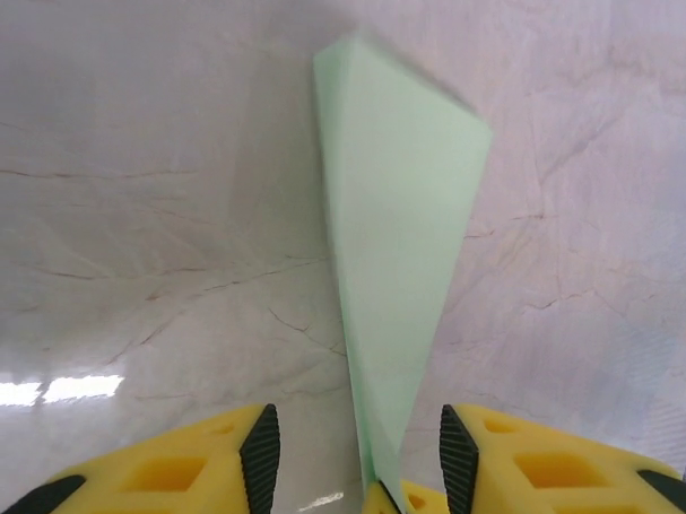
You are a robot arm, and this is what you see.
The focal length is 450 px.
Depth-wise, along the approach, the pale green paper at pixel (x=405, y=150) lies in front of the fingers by 0.084 metres.
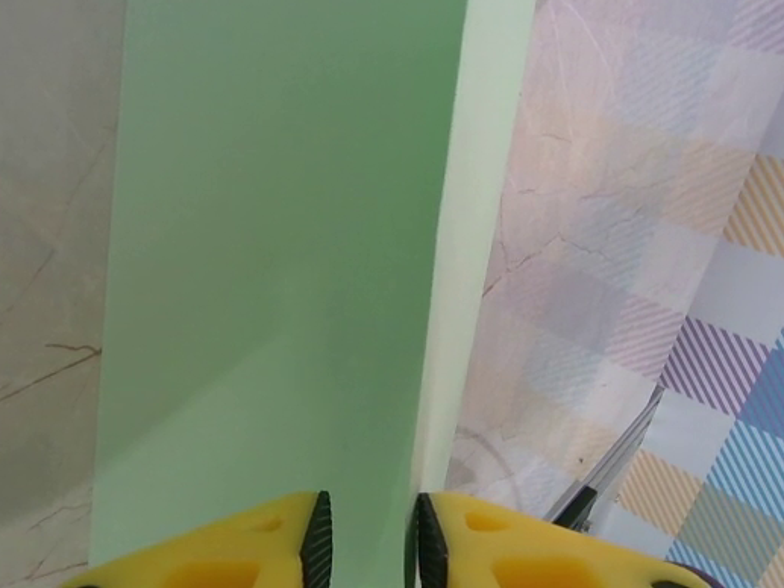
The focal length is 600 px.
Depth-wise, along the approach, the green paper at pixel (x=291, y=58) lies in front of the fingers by 0.032 metres.
